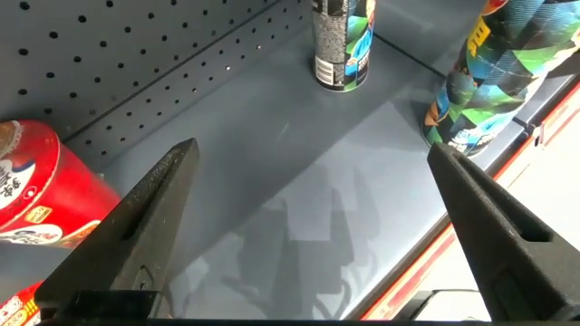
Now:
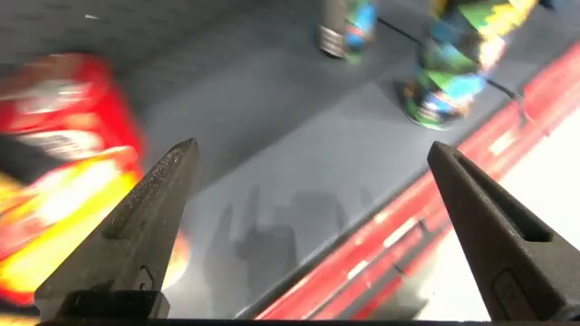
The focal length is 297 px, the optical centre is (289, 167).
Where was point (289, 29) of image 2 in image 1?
[277, 52]
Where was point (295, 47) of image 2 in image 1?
[285, 76]
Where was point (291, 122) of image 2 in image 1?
[287, 176]
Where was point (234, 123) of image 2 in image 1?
[220, 180]
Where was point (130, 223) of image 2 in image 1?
on the gripper
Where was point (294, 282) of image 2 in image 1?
out of view
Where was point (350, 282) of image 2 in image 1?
out of view
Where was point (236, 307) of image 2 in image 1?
out of view
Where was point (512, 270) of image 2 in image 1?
on the gripper
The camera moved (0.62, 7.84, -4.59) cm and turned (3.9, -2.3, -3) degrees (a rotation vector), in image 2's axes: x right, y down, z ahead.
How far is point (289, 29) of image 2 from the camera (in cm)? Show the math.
In image 1: (277, 52)
Lens distortion: small
Without the rotation = (277, 52) rotated by (-3.9, 2.3, 3) degrees = (294, 75)
Shift in y = 75 − 29 = 46 px
Pixels from centre = 75 − 167 = -92 px
Depth = (focal length × move down − pixels from centre × move ahead) ÷ shift = (297 × 7.84 − (-92) × (-4.59)) ÷ 46 = (2328.48 − 422.28) ÷ 46 = 1906.2 ÷ 46 = 41.4 cm
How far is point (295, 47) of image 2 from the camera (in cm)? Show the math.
In image 1: (285, 76)
Lens distortion: small
Without the rotation = (285, 76) rotated by (-3.9, 2.3, 3) degrees = (301, 98)
Shift in y = 98 − 47 = 51 px
Pixels from centre = 98 − 167 = -69 px
Depth = (focal length × move down − pixels from centre × move ahead) ÷ shift = (297 × 7.84 − (-69) × (-4.59)) ÷ 51 = (2328.48 − 316.71) ÷ 51 = 2011.77 ÷ 51 = 39.4 cm
